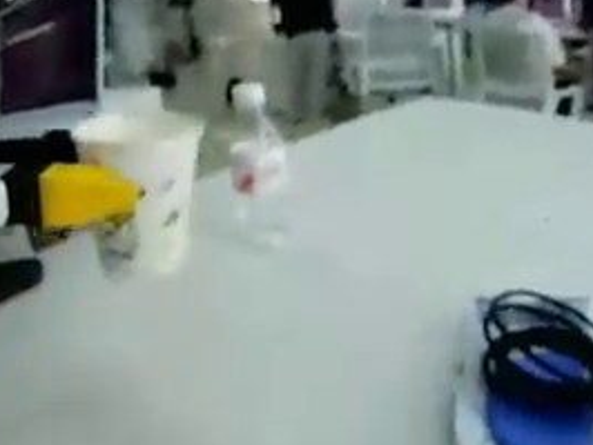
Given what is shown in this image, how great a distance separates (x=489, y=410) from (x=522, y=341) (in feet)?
0.25

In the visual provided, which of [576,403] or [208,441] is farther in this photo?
[208,441]

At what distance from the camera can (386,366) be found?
1.087ft

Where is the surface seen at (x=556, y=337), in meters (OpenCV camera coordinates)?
(0.195, 0.082, 0.308)

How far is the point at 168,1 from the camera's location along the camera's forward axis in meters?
4.67

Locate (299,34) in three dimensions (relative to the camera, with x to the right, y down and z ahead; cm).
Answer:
(3.7, -149.7, 354.7)

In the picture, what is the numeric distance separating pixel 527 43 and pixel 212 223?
208.0cm

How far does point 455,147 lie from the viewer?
2.553 feet

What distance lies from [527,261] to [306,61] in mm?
3465

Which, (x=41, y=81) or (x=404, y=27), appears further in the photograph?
(x=404, y=27)

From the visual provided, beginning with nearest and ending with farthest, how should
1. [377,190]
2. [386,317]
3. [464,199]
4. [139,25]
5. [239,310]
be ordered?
1. [386,317]
2. [239,310]
3. [464,199]
4. [377,190]
5. [139,25]

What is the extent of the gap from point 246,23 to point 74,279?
4838 millimetres

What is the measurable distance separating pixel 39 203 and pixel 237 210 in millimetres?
432

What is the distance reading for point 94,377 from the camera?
34.7cm

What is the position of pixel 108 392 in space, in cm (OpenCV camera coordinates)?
(-14.5, 13.0, 32.8)

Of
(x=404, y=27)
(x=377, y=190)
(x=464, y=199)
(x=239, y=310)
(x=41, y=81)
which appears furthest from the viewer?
(x=404, y=27)

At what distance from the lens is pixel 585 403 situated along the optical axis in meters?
0.24

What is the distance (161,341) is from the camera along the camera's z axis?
38.5 cm

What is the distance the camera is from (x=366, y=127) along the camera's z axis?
37.38 inches

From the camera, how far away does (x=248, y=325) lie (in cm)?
39.3

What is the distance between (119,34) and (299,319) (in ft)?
17.08

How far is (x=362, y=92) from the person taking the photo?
2.94 m

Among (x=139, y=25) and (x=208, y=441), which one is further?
(x=139, y=25)
